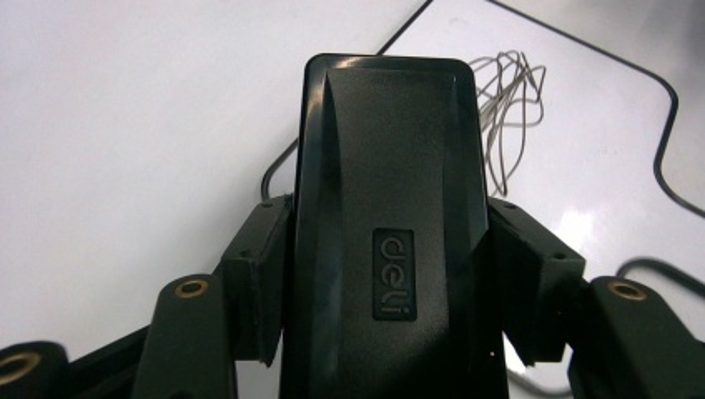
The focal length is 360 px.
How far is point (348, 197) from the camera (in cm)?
8.3
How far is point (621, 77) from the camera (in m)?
0.217
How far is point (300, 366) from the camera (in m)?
0.073
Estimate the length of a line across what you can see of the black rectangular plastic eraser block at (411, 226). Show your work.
Real size ≈ 4.4 cm
Endpoints: (296, 226), (486, 226)
Size in the image = 486 - 296 = 190 px
